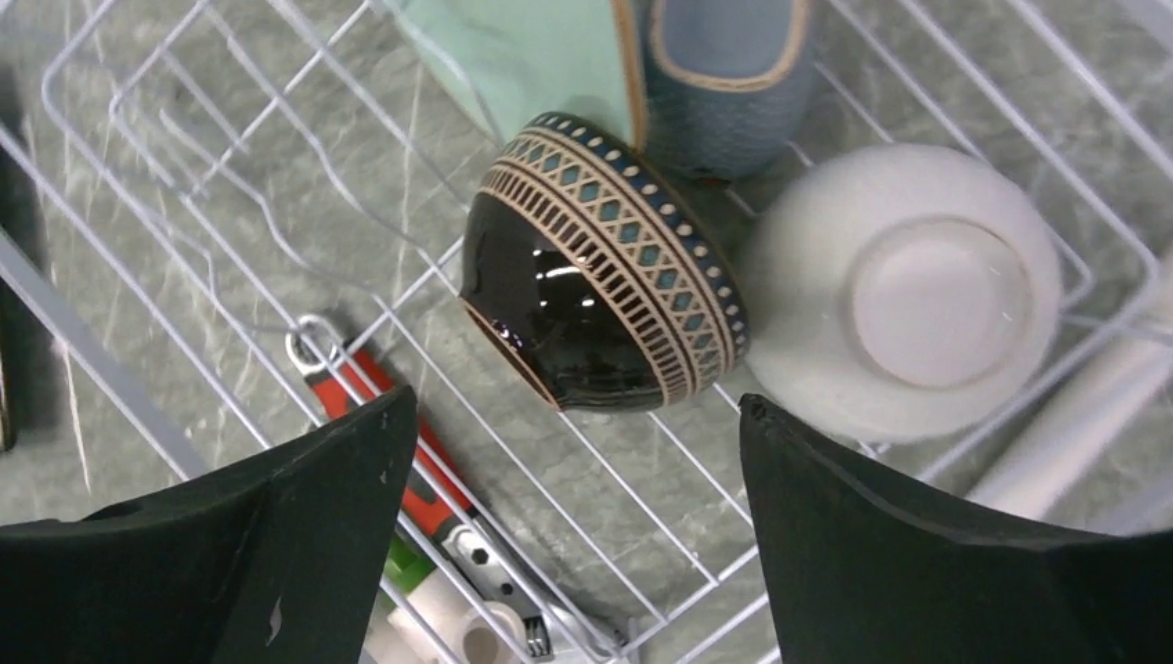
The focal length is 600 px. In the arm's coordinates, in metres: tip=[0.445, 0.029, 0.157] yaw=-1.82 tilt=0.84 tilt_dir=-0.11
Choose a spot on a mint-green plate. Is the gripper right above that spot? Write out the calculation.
Mint-green plate: pixel (544, 54)
Going straight down, the gripper lands at: (596, 386)
Offset right in the picture ≈ -0.017 m
Offset up in the picture ≈ 0.102 m
Picture right, in the arm's axes = (cos(yaw), sin(yaw)) = (cos(-1.82), sin(-1.82)) = (-0.247, -0.969)
Picture up, in the arm's axes = (-sin(yaw), cos(yaw)) = (0.969, -0.247)
Move = offset right × picture right + offset up × picture up = -0.017 × (-0.247, -0.969) + 0.102 × (0.969, -0.247) = (0.103, -0.009) m
Goal = tip + move = (0.445, 0.029) + (0.103, -0.009) = (0.548, 0.020) m
Distance to move = √(0.103² + (-0.009)²) = 0.103 m
Lined up (within 0.02 m)? 0.103 ≥ 0.02, so no
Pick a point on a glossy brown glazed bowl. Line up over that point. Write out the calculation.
Glossy brown glazed bowl: pixel (601, 296)
Going straight down, the gripper lands at: (596, 386)
Offset right in the picture ≈ 0.004 m
Offset up in the picture ≈ 0.027 m
Picture right, in the arm's axes = (cos(yaw), sin(yaw)) = (cos(-1.82), sin(-1.82)) = (-0.247, -0.969)
Picture up, in the arm's axes = (-sin(yaw), cos(yaw)) = (0.969, -0.247)
Move = offset right × picture right + offset up × picture up = 0.004 × (-0.247, -0.969) + 0.027 × (0.969, -0.247) = (0.025, -0.011) m
Goal = tip + move = (0.445, 0.029) + (0.025, -0.011) = (0.470, 0.018) m
Distance to move = √(0.025² + (-0.011)²) = 0.027 m
Lined up to begin with (within 0.02 m)? 0.027 ≥ 0.02, so no
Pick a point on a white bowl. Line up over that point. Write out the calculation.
White bowl: pixel (902, 275)
Going straight down, the gripper lands at: (596, 386)
Offset right in the picture ≈ 0.093 m
Offset up in the picture ≈ 0.034 m
Picture right, in the arm's axes = (cos(yaw), sin(yaw)) = (cos(-1.82), sin(-1.82)) = (-0.247, -0.969)
Picture up, in the arm's axes = (-sin(yaw), cos(yaw)) = (0.969, -0.247)
Move = offset right × picture right + offset up × picture up = 0.093 × (-0.247, -0.969) + 0.034 × (0.969, -0.247) = (0.010, -0.099) m
Goal = tip + move = (0.445, 0.029) + (0.010, -0.099) = (0.455, -0.070) m
Distance to move = √(0.010² + (-0.099)²) = 0.100 m
Lined up to begin with (within 0.02 m)? 0.100 ≥ 0.02, so no
